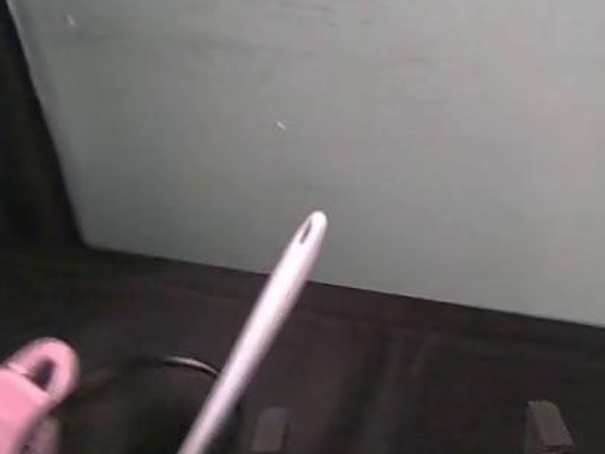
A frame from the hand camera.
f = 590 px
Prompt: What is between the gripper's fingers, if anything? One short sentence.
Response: Nothing can be seen held between the gripper's fingers.

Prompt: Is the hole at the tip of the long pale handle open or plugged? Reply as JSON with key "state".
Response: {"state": "open"}

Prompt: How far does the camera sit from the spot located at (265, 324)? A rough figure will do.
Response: The camera sees the spot located at (265, 324) at a depth of 24 centimeters.

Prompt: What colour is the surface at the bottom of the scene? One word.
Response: Black

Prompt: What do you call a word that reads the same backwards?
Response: A palindrome

